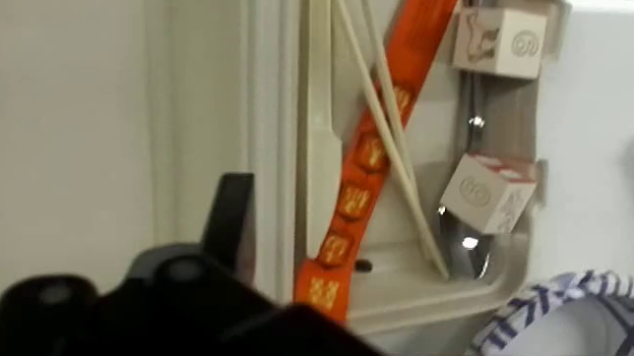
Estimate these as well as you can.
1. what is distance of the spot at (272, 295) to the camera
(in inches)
13.2 inches
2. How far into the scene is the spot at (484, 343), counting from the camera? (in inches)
15.1 inches
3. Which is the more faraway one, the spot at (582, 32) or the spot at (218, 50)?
The spot at (582, 32)
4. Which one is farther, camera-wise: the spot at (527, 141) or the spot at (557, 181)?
The spot at (557, 181)
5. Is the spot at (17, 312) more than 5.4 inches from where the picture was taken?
No
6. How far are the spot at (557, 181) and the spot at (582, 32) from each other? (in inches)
3.4 inches
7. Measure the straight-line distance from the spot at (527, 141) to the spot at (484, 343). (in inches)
4.3 inches
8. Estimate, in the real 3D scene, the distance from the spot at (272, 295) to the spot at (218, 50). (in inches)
4.5 inches
